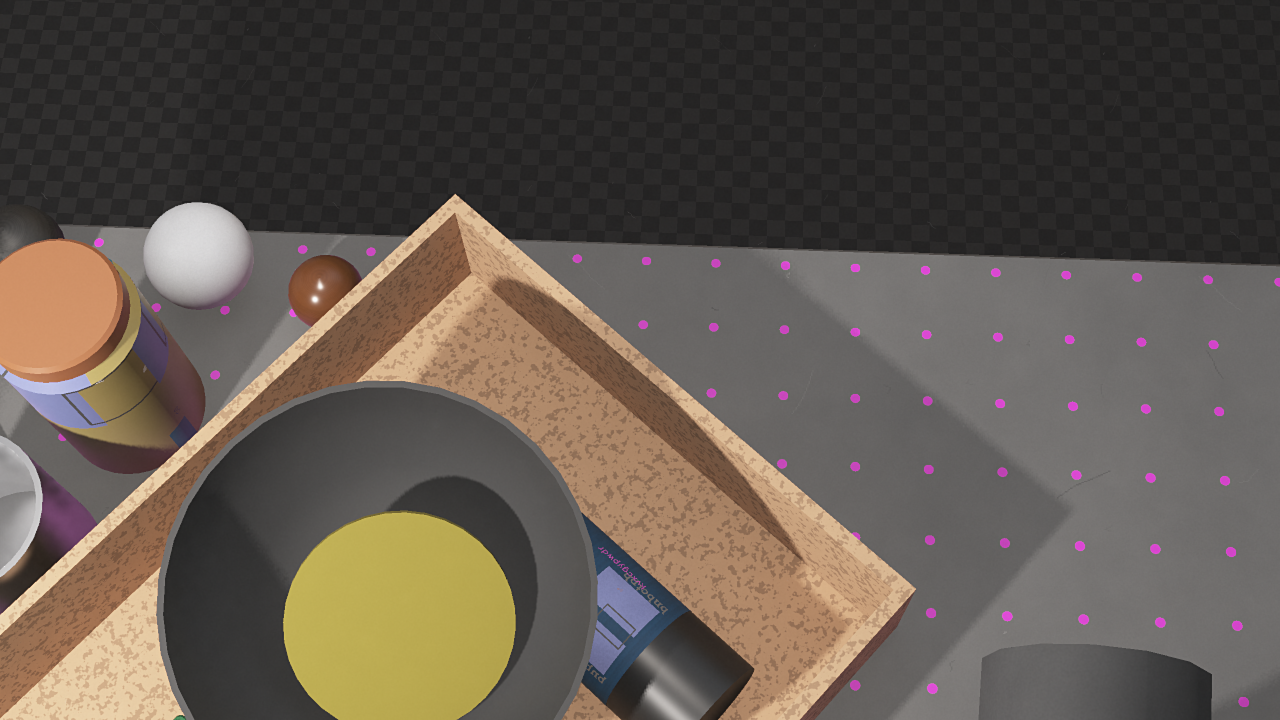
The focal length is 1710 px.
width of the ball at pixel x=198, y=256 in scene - 55 millimetres
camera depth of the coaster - 771 millimetres
